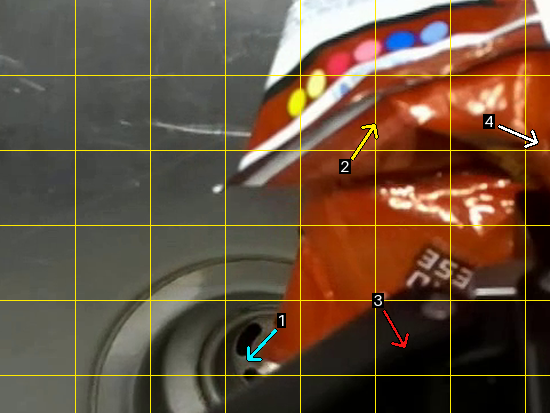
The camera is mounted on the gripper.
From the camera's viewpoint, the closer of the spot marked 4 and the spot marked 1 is the spot marked 4.
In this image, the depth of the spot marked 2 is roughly 5.6 inches.
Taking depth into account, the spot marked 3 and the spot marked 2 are 1.7 inches apart.
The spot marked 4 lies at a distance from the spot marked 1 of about 7.0 inches.
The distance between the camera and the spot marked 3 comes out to 4.4 inches.
